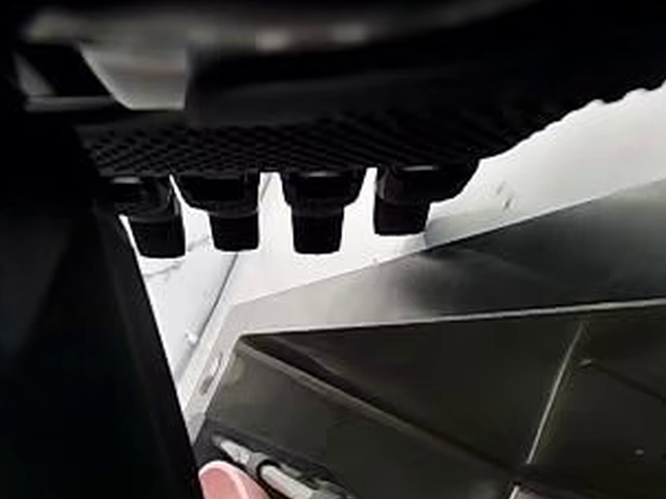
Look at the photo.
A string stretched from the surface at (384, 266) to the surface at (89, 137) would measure 10 cm.
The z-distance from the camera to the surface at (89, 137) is 7 cm.
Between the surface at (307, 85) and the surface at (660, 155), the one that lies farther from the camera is the surface at (660, 155).
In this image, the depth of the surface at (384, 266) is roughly 16 cm.
